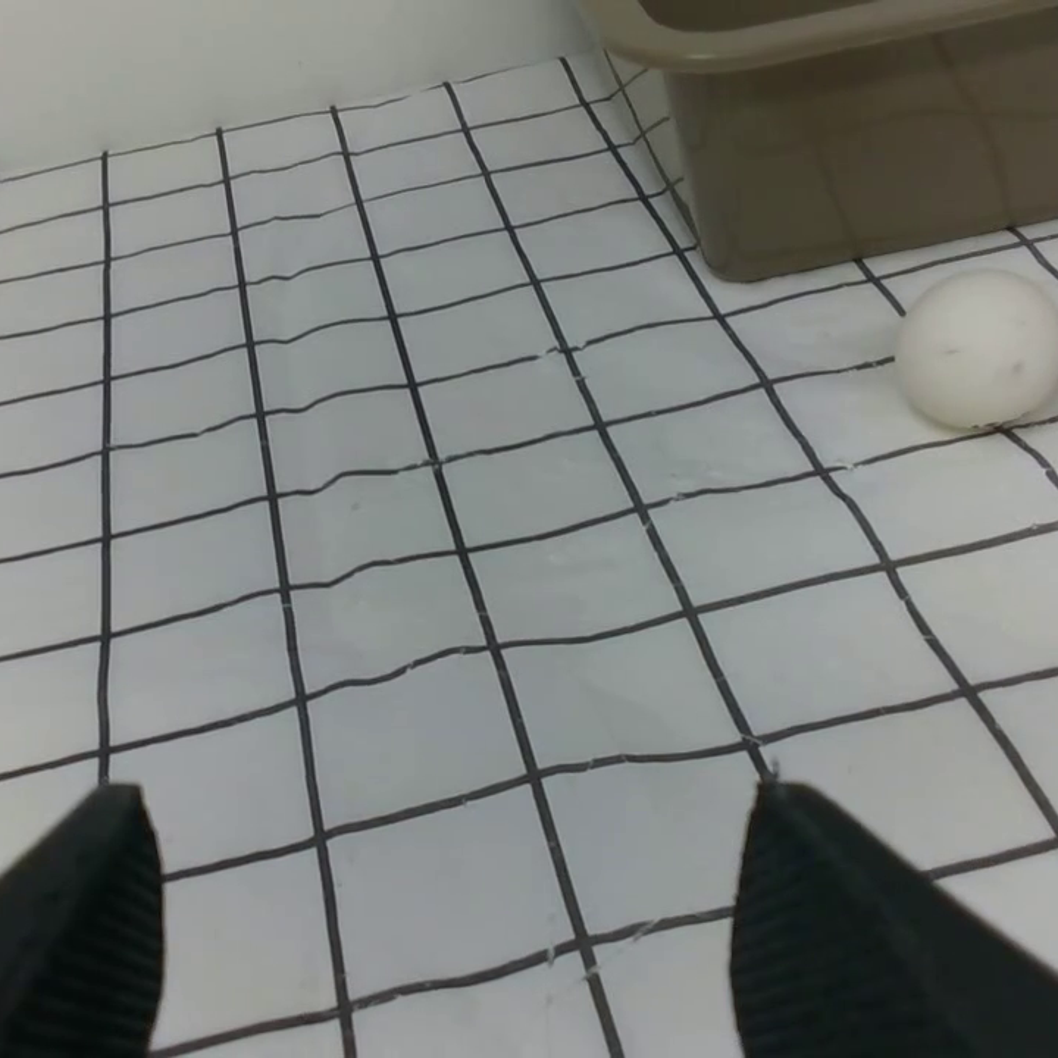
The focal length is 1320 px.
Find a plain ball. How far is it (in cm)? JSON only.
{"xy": [985, 332], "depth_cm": 33.5}
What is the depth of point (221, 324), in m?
0.44
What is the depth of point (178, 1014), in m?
0.26
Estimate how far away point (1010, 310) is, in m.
0.34
